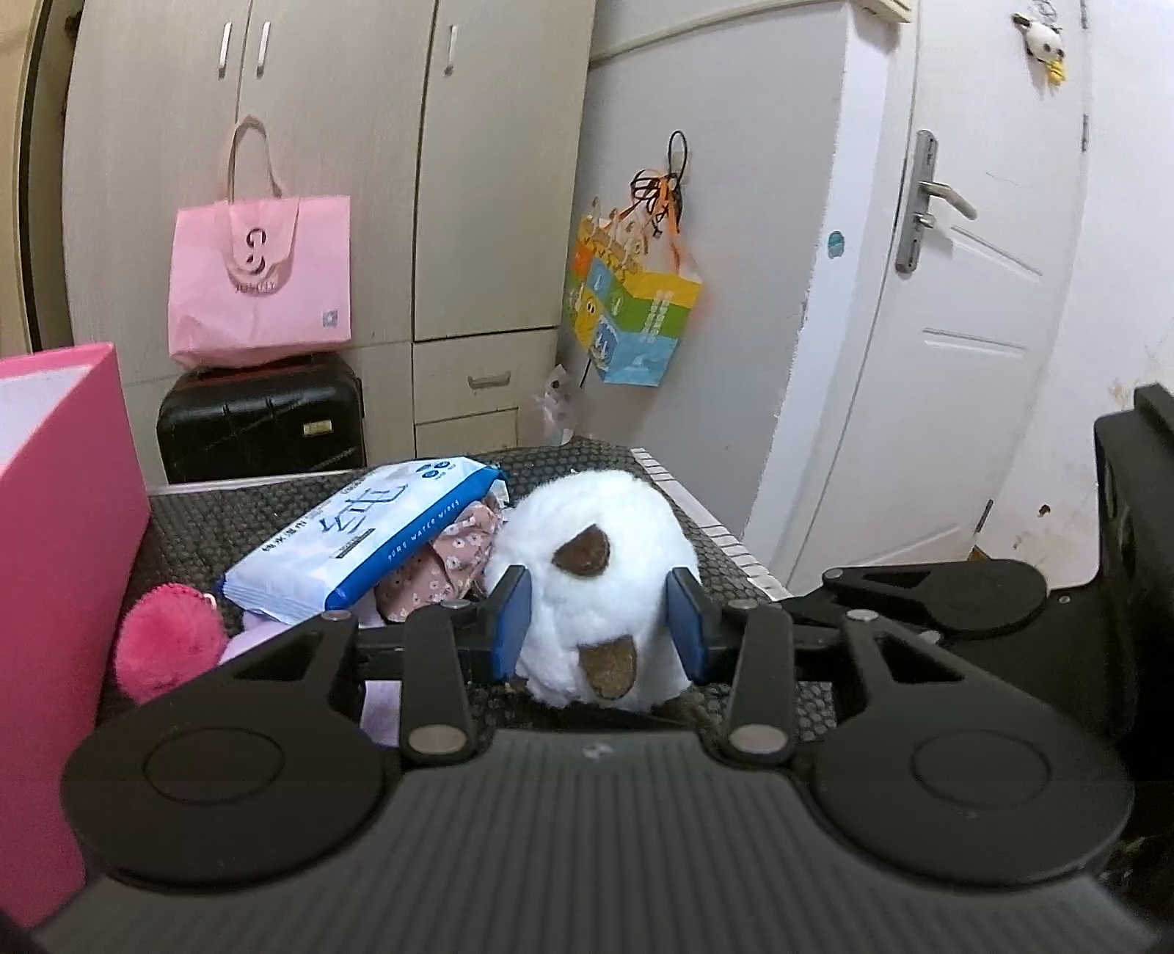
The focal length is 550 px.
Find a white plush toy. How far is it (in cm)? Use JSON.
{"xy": [596, 538], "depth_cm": 15.7}
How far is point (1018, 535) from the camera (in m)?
1.170
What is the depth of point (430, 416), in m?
1.152
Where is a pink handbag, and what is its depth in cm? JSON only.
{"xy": [258, 273], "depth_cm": 71.9}
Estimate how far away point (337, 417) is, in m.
0.801
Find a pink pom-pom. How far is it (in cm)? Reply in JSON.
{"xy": [173, 637], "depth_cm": 15.2}
